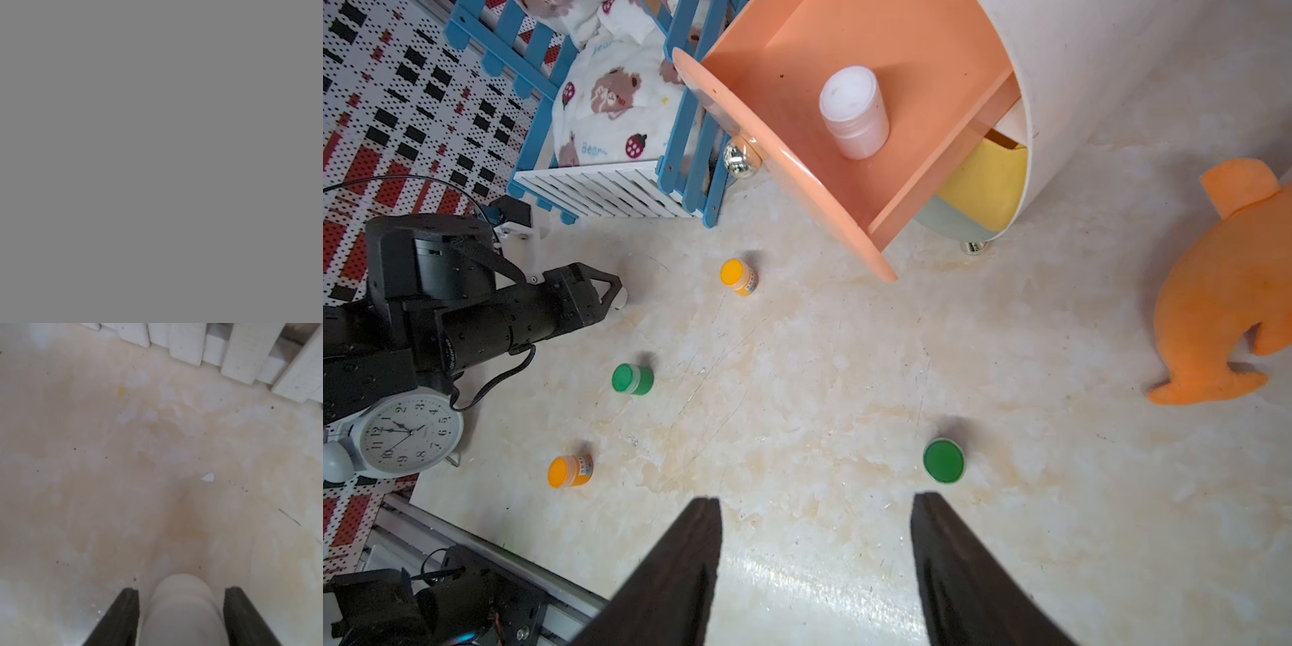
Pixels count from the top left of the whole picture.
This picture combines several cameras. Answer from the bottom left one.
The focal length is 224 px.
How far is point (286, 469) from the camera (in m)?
0.125
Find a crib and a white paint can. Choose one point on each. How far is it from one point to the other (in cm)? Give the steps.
Crib: pixel (245, 331), depth ~ 9.6 cm
White paint can: pixel (182, 626), depth ~ 8.2 cm
Offset across the image ~ 11.3 cm
Depth offset = 9.6 - 8.2 = 1.4 cm
Distance = sqrt(offset across the image**2 + depth offset**2) = sqrt(11.3**2 + 1.4**2) = 11.4 cm
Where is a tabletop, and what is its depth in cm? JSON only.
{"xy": [29, 451], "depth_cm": 12.6}
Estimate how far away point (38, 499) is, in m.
0.122
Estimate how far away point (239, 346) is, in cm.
10.4
